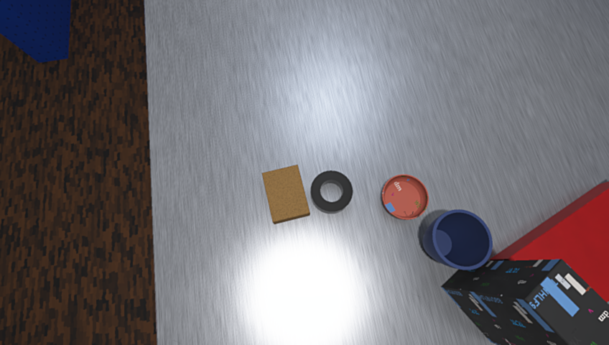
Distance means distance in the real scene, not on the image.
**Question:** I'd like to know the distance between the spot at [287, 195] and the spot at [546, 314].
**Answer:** 296mm.

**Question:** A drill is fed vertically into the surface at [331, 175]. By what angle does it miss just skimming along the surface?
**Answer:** 89 degrees.

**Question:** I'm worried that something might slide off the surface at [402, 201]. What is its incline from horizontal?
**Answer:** 0 degrees.

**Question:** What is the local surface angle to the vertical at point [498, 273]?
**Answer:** 0 degrees.

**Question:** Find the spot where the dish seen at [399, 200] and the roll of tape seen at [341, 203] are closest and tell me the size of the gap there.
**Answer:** 42mm.

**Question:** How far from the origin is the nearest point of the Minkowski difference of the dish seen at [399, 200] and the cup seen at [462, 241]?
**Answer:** 18mm.

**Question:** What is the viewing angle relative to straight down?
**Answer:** 17 degrees.

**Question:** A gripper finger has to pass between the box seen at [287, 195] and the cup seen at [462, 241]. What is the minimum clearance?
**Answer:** 152mm.

